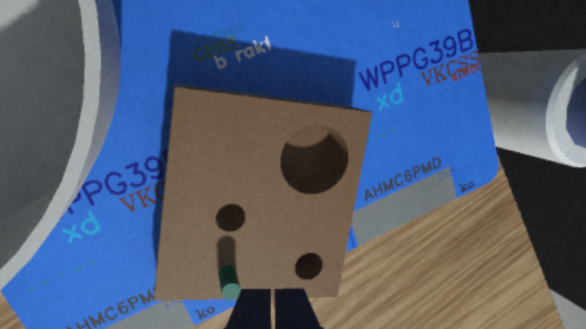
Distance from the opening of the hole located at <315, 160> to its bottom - 23 mm
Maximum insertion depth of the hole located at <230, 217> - 13 mm
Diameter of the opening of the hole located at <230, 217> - 17 mm
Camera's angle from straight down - 23 degrees
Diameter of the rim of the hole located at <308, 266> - 19 mm
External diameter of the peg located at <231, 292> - 11 mm
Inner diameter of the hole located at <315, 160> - 43 mm
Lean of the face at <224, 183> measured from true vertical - 90 degrees
